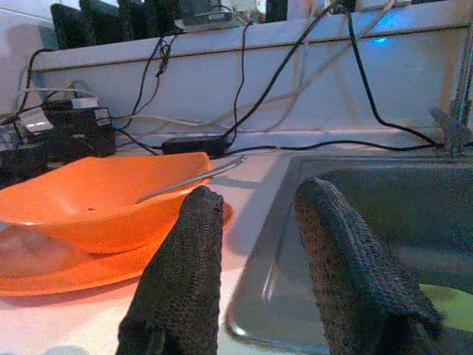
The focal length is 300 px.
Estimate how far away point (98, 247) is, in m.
0.235
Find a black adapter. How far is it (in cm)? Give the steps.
Pixel: (214, 146)
Edges: (162, 146), (227, 146)
Apparent span = 227 - 162 = 65 px
Actual span ≈ 12.9 cm
Distance from the camera = focal length × actual span / apparent span = 300 × 12.9 / 65 = 59.5 cm
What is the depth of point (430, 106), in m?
0.497
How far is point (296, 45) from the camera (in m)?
0.480
